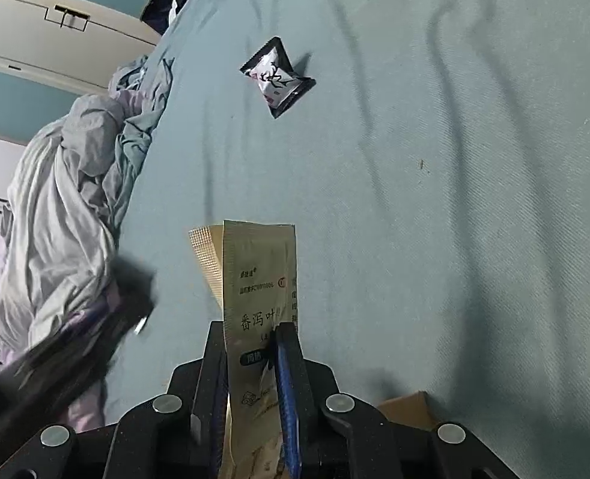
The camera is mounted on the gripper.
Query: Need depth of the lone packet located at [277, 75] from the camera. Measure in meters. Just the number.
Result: 0.328
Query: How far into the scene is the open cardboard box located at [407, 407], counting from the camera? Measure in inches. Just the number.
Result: 6.7
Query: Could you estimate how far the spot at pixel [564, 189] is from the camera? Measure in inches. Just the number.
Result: 5.8
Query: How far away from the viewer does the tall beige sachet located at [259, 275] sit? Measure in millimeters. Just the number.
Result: 110
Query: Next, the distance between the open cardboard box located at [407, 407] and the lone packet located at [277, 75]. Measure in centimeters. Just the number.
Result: 29.5
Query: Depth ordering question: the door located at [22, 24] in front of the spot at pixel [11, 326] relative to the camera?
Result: No
